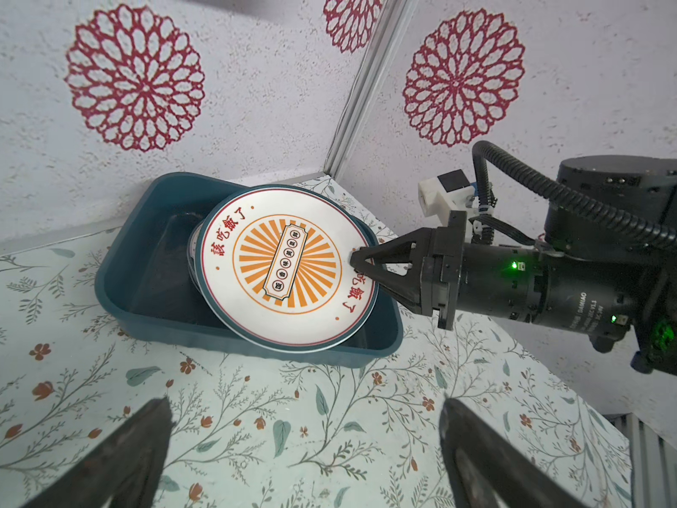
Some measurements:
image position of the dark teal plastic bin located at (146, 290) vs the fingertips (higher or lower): Higher.
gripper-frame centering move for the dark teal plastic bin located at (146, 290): Left: 0.19 meters, down: 0.11 meters.
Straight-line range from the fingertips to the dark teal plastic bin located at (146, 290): 0.33 meters.
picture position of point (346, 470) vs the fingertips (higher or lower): Lower.
